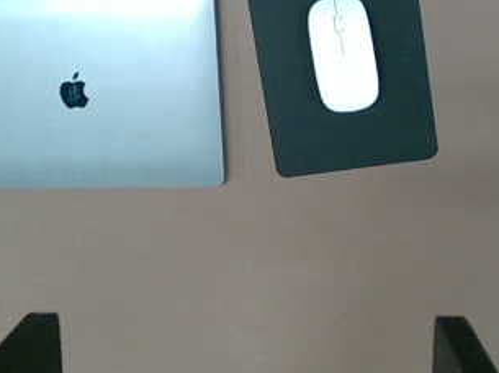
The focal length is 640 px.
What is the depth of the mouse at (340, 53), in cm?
61.9
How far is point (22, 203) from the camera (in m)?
0.69
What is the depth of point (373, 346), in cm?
67.9
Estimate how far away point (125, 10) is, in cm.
62.9
